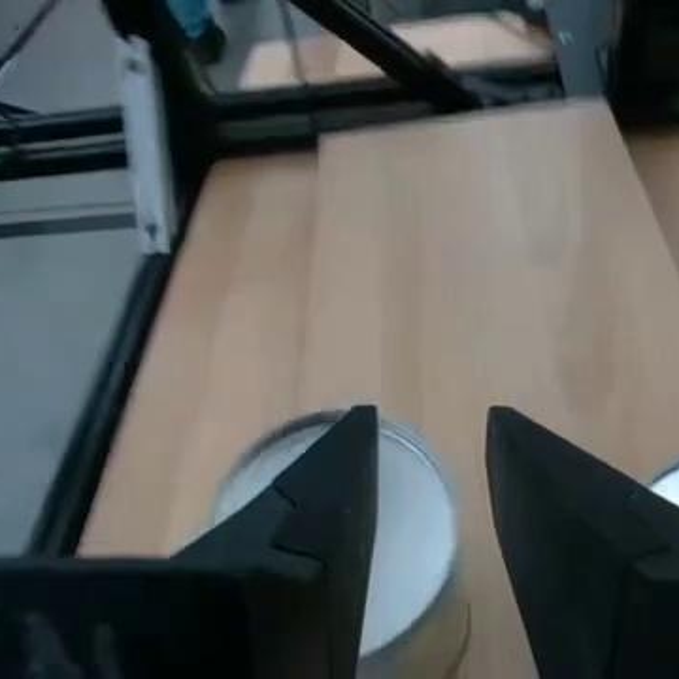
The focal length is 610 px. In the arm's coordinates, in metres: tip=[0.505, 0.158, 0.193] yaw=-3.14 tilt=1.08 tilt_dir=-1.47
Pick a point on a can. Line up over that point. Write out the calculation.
Can: pixel (415, 606)
Spot straight below the gripper: (462, 550)
Offset right in the image ≈ -0.012 m
Offset up in the image ≈ -0.012 m
Image right, in the arm's axes = (cos(yaw), sin(yaw)) = (cos(-3.14), sin(-3.14)) = (-1.000, -0.002)
Image up, in the arm's axes = (-sin(yaw), cos(yaw)) = (0.002, -1.000)
Move = offset right × image right + offset up × image up = -0.012 × (-1.000, -0.002) + (-0.012) × (0.002, -1.000) = (0.012, 0.012) m
Target = tip + move = (0.505, 0.158) + (0.012, 0.012) = (0.517, 0.170) m
Length of the move = √(0.012² + 0.012²) = 0.017 m
Lined up to begin with (within 0.02 m)? 0.017 < 0.02, so yes
